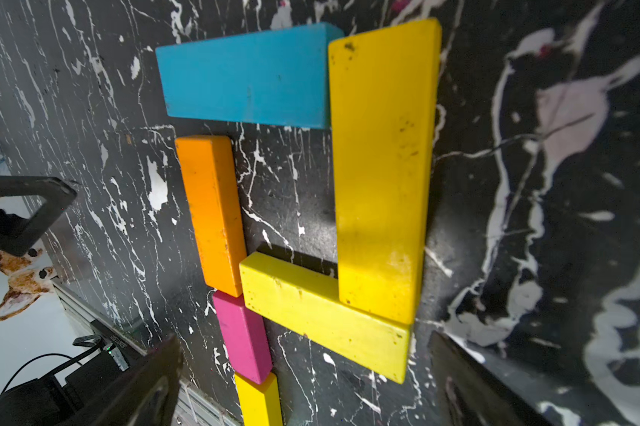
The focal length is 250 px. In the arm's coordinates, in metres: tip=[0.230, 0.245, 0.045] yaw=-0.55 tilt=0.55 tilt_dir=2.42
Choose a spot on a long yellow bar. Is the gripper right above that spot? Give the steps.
Long yellow bar: at (257, 396)
Where the gripper would land: (335, 310)
Error right in the picture ≈ -0.056 m
Error up in the picture ≈ -0.101 m
Picture right, in the arm's axes = (cos(yaw), sin(yaw)) = (cos(-0.55), sin(-0.55)) = (0.853, -0.523)
Picture up, in the arm's axes = (-sin(yaw), cos(yaw)) = (0.523, 0.853)
Move = error right × picture right + error up × picture up = -0.056 × (0.853, -0.523) + (-0.101) × (0.523, 0.853) = (-0.101, -0.057) m
New position = tip + move = (0.230, 0.245) + (-0.101, -0.057) = (0.129, 0.188) m
Length of the move = √((-0.101)² + (-0.057)²) = 0.116 m
Lined up (within 0.02 m)? 0.116 ≥ 0.02, so no
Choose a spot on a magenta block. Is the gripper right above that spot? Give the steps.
Magenta block: at (242, 324)
Where the gripper would land: (335, 310)
Error right in the picture ≈ -0.062 m
Error up in the picture ≈ -0.042 m
Picture right, in the arm's axes = (cos(yaw), sin(yaw)) = (cos(-0.55), sin(-0.55)) = (0.853, -0.523)
Picture up, in the arm's axes = (-sin(yaw), cos(yaw)) = (0.523, 0.853)
Move = error right × picture right + error up × picture up = -0.062 × (0.853, -0.523) + (-0.042) × (0.523, 0.853) = (-0.075, -0.003) m
New position = tip + move = (0.230, 0.245) + (-0.075, -0.003) = (0.155, 0.242) m
Length of the move = √((-0.075)² + (-0.003)²) = 0.075 m
Lined up (within 0.02 m)? 0.075 ≥ 0.02, so no
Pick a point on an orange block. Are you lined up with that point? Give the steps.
Orange block: at (204, 151)
Where the gripper would land: (335, 310)
Error right in the picture ≈ -0.074 m
Error up in the picture ≈ 0.058 m
Picture right, in the arm's axes = (cos(yaw), sin(yaw)) = (cos(-0.55), sin(-0.55)) = (0.853, -0.523)
Picture up, in the arm's axes = (-sin(yaw), cos(yaw)) = (0.523, 0.853)
Move = error right × picture right + error up × picture up = -0.074 × (0.853, -0.523) + 0.058 × (0.523, 0.853) = (-0.033, 0.088) m
New position = tip + move = (0.230, 0.245) + (-0.033, 0.088) = (0.197, 0.333) m
Length of the move = √((-0.033)² + 0.088²) = 0.094 m
Lined up (within 0.02 m)? 0.094 ≥ 0.02, so no
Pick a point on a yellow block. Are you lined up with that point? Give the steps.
Yellow block: at (385, 62)
Where the gripper would land: (335, 310)
Error right in the picture ≈ 0.013 m
Error up in the picture ≈ 0.090 m
Picture right, in the arm's axes = (cos(yaw), sin(yaw)) = (cos(-0.55), sin(-0.55)) = (0.853, -0.523)
Picture up, in the arm's axes = (-sin(yaw), cos(yaw)) = (0.523, 0.853)
Move = error right × picture right + error up × picture up = 0.013 × (0.853, -0.523) + 0.090 × (0.523, 0.853) = (0.058, 0.070) m
New position = tip + move = (0.230, 0.245) + (0.058, 0.070) = (0.288, 0.315) m
Length of the move = √(0.058² + 0.070²) = 0.091 m
Lined up (within 0.02 m)? 0.091 ≥ 0.02, so no
